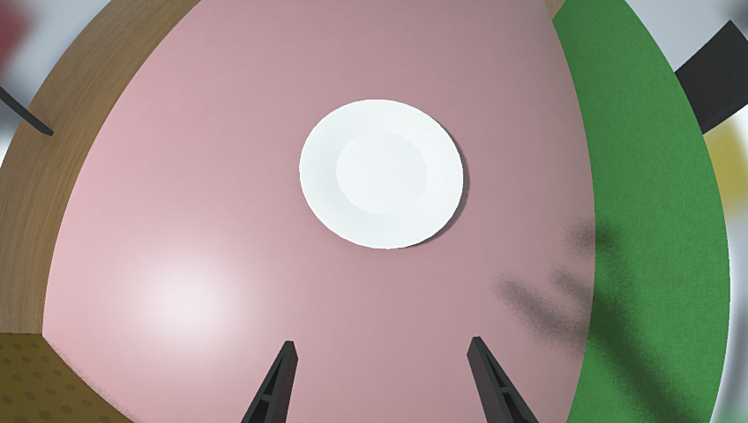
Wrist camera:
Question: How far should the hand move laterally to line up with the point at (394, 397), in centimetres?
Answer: 2.5 right

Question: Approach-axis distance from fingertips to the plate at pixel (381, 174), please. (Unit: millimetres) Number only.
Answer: 300

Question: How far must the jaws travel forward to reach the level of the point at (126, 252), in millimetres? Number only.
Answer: 196

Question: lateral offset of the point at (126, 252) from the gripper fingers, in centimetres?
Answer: 39.0 left

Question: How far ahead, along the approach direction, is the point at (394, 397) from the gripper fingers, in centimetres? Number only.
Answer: 11.5

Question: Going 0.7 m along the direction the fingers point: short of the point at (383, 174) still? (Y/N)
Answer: N

